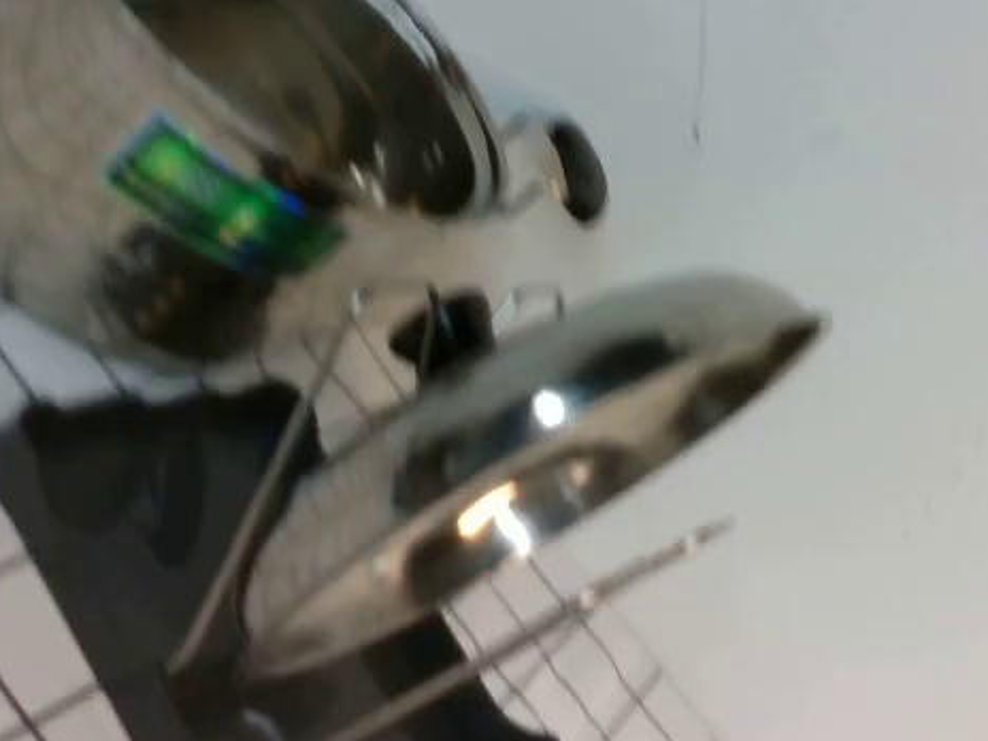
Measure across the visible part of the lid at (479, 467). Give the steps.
True size ≈ 19.0 cm
Opposite edges: (245, 617), (767, 284)
Size in pixels = sqrt((767 - 245)^2 + (617 - 284)^2) = 619 px
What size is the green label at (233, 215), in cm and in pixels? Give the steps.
True size ≈ 7.8 cm
Opposite edges: (123, 148), (314, 265)
Size in pixels = sqrt((314 - 123)^2 + (265 - 148)^2) = 224 px
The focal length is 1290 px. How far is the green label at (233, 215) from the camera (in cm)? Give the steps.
Depth = focal length * true size / size in pixels = 1290 * 7.8 / 224 = 44.9 cm
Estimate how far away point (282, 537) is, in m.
0.364
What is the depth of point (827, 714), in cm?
64.8
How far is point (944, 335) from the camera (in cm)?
59.1
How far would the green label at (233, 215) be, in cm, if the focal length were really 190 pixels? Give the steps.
Depth = focal length * true size / size in pixels = 190 * 7.8 / 224 = 6.6 cm
